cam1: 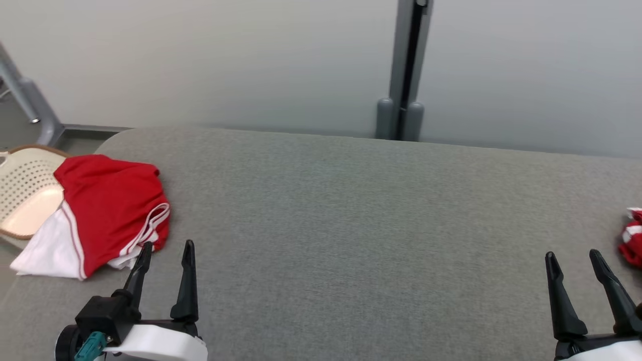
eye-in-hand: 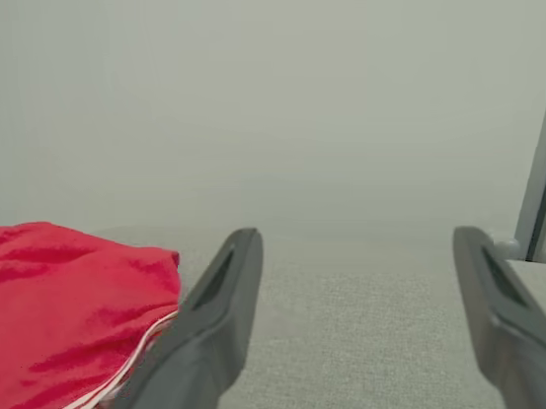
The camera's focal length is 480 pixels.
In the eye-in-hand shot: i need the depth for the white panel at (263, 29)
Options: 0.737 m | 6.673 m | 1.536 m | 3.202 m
0.737 m
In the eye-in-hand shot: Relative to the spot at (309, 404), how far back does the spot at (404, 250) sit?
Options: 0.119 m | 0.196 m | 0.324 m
0.196 m
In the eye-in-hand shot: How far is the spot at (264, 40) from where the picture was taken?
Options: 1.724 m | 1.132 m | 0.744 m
0.744 m
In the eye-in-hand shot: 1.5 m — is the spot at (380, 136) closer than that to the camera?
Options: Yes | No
Yes
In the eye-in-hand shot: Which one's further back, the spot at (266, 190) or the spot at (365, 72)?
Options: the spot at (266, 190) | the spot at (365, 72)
the spot at (266, 190)
